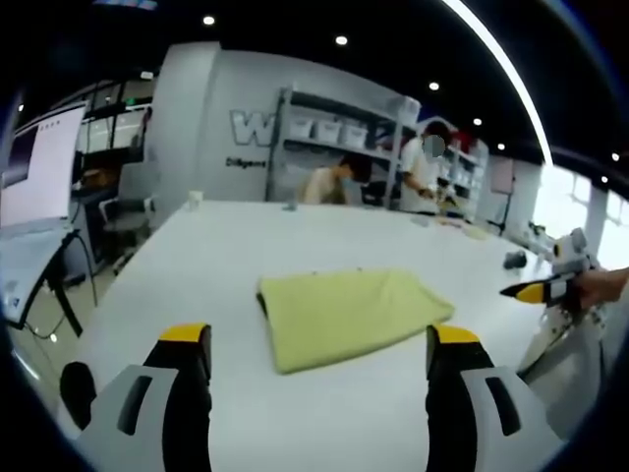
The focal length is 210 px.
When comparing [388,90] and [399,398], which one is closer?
[399,398]

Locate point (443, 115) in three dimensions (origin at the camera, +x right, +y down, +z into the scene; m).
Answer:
(2.533, -2.458, 3.153)

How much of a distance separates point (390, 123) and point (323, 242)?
2.743 metres

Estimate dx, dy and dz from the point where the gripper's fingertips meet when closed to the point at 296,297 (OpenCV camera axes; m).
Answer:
(-0.038, 0.058, 0.240)

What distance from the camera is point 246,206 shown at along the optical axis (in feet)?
3.220

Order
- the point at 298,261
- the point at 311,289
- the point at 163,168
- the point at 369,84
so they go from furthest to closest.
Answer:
the point at 369,84
the point at 163,168
the point at 298,261
the point at 311,289

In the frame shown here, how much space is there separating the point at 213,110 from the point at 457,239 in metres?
2.869

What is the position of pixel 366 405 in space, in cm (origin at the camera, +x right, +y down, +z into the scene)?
(5.6, 20.0, 18.4)

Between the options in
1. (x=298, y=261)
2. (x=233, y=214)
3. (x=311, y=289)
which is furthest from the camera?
(x=233, y=214)

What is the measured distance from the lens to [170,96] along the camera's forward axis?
1556 mm

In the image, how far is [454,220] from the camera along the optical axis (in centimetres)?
166.9

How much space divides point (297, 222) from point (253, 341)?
24.10 inches

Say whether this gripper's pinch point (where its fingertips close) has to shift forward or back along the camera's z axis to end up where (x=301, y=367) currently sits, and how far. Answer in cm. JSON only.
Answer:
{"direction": "forward", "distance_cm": 10.7}

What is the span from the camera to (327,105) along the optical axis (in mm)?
2298

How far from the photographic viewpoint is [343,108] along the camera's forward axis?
7.730 feet

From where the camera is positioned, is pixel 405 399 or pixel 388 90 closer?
pixel 405 399

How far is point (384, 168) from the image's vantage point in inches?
122.88

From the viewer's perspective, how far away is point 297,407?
0.176 m

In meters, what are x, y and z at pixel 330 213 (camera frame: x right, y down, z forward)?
(0.061, -0.118, 1.076)

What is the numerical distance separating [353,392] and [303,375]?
0.222 feet

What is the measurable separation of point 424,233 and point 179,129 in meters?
2.591

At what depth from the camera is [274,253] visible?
549 millimetres

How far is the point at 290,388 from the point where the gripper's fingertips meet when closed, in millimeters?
154

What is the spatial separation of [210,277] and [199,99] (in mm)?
2455

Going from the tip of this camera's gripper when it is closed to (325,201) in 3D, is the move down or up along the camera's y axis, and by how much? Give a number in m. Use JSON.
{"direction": "up", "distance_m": 0.316}

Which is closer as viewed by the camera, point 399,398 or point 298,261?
point 399,398

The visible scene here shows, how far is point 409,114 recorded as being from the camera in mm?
2466
